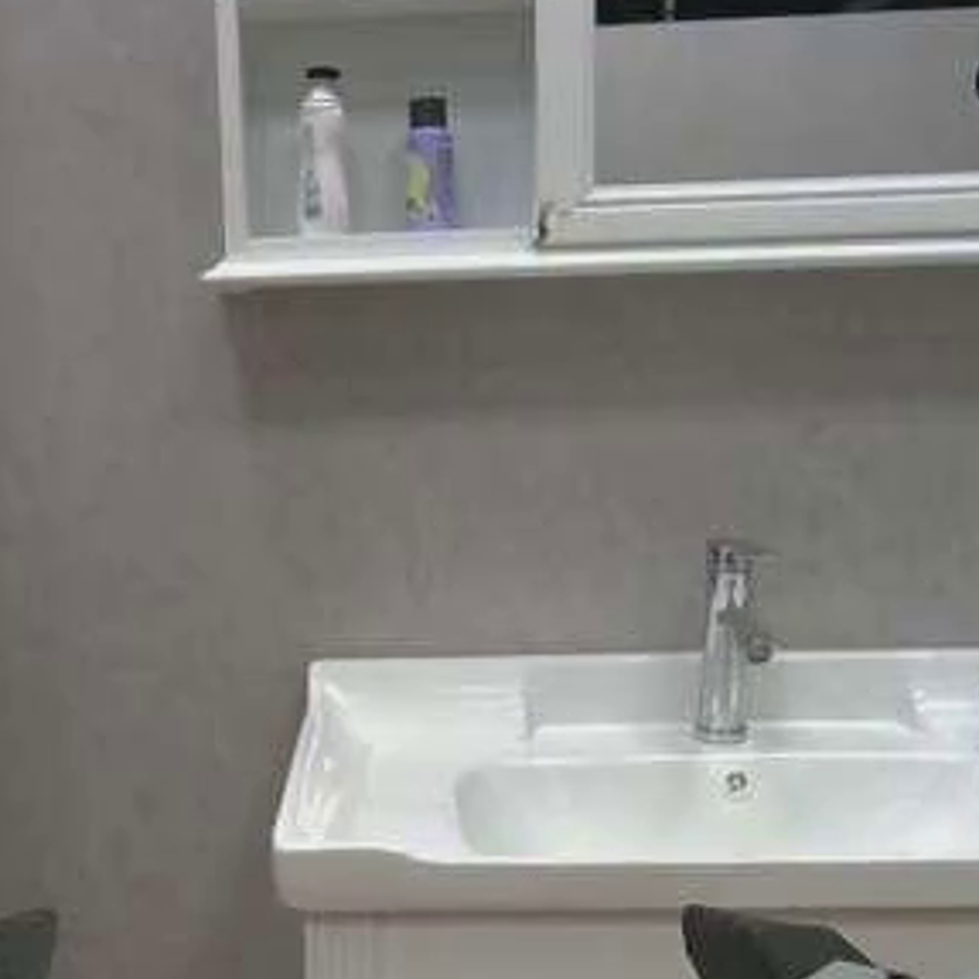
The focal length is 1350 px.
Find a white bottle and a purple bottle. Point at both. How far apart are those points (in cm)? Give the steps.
White bottle: at (322, 121), depth ≈ 119.5 cm
Purple bottle: at (428, 165), depth ≈ 121.1 cm
Offset across the image ≈ 10.2 cm
Depth offset = 121.1 - 119.5 = 1.6 cm
Total distance = √(offset across the image² + depth offset²) = √(10.2² + 1.6²) = 10.3 cm
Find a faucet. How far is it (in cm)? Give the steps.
Pixel: (741, 643)
Edges: (728, 740), (745, 543)
Span in pixels = √((745 - 728)² + (740 - 543)²) = 198 px
True span ≈ 18.9 cm
Distance = focal length · true span / span in pixels = 1350 · 18.9 / 198 = 128.9 cm
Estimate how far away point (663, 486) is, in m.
1.312
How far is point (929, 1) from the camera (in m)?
1.139
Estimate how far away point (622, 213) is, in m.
1.157
